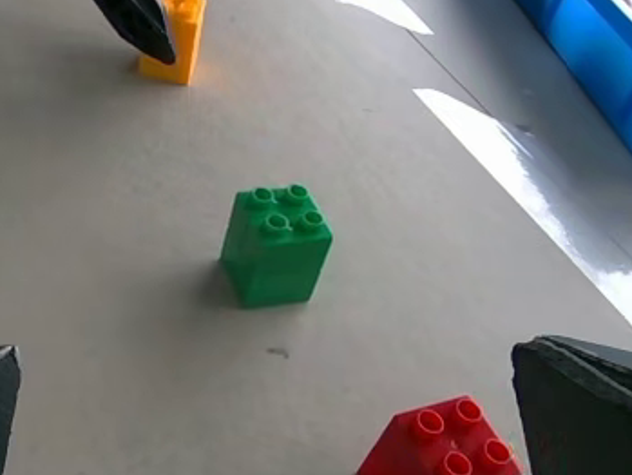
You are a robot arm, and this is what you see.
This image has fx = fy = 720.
To line the green cube at (277, 242) up horizontally with the red cube at (439, 466) in the image, which way should it slide, left or right?
Right.

Would a line sliding down from the top of the photo reach the green cube at (277, 242) before the red cube at (439, 466)?
Yes.

To help someone find the red cube at (439, 466), should I tell them to look right of the green cube at (277, 242) in the image?
Yes.

If the photo were rotated 90 degrees clockwise, which would be further left: the red cube at (439, 466) or the green cube at (277, 242)?
The red cube.

